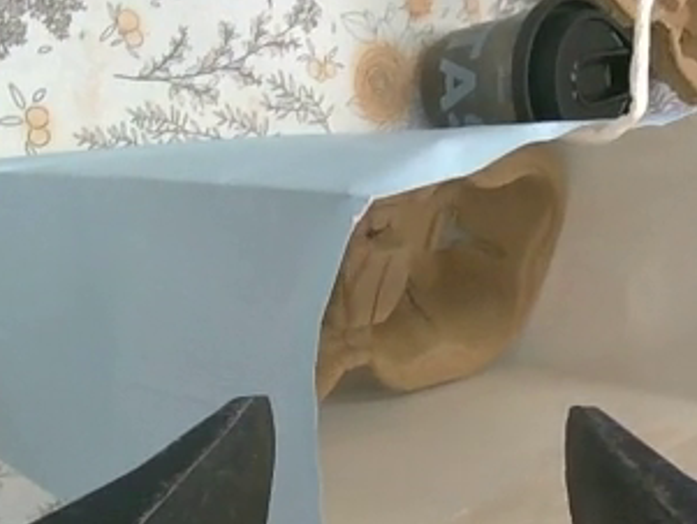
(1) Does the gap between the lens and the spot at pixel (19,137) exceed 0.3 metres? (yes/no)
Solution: yes
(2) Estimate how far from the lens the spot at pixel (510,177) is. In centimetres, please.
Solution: 36.3 centimetres, roughly.
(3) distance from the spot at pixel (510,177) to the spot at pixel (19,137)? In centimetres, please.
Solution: I'd say 20.5 centimetres.
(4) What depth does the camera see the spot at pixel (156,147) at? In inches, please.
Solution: Approximately 12.2 inches.
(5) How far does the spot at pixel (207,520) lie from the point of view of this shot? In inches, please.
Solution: I'd estimate 4.2 inches.
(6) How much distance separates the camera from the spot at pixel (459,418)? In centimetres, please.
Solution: Depth: 34.9 centimetres.
